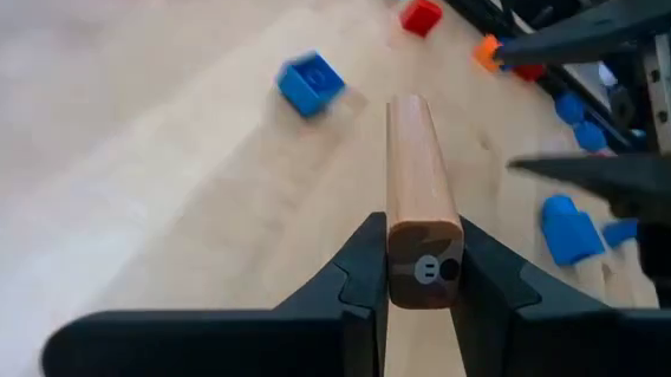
Tell me the width of the small blue block at (x=310, y=83) in the real world.
A: 3.6 centimeters
B: 6.6 centimeters
A
What's the actual width across the plain wooden bar at (x=425, y=233)?
1.5 centimeters
Which of the plain wooden bar at (x=425, y=233) and the small blue block at (x=310, y=83) is at the front, depth-wise?
A: the plain wooden bar
B: the small blue block
A
